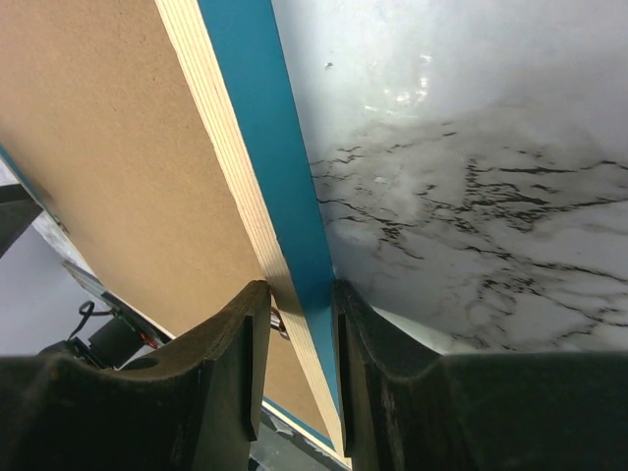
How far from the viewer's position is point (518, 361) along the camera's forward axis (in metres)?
0.03

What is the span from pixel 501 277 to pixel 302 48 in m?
0.08

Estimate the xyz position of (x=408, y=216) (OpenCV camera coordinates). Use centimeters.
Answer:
(2.6, -0.5, 10.5)

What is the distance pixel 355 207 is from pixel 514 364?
8.6cm

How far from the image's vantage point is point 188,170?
0.15 metres

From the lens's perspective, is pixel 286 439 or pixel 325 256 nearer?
pixel 325 256

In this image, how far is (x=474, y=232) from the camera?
9.5 centimetres

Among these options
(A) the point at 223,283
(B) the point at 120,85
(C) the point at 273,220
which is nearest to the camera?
(C) the point at 273,220

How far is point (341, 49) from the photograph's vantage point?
0.282 ft

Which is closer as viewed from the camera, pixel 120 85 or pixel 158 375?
pixel 158 375

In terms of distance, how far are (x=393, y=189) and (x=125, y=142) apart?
13.2 cm

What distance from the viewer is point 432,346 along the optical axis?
13.7 cm

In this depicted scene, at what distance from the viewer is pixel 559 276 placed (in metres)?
0.09

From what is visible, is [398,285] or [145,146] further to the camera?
[145,146]

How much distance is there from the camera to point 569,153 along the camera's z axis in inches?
2.76

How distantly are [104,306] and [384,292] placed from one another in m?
0.72

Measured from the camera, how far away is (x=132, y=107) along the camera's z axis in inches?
5.96

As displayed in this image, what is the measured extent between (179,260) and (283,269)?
115mm

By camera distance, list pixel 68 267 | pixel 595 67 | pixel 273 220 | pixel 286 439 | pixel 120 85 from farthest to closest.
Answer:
pixel 68 267 > pixel 286 439 > pixel 120 85 > pixel 273 220 > pixel 595 67

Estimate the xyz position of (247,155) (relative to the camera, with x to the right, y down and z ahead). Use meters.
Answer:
(-0.018, -0.022, 0.106)

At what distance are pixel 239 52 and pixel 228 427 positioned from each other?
3.32 inches

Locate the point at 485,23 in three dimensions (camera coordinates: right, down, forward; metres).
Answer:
(0.030, -0.037, 0.066)

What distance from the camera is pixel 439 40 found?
0.237ft
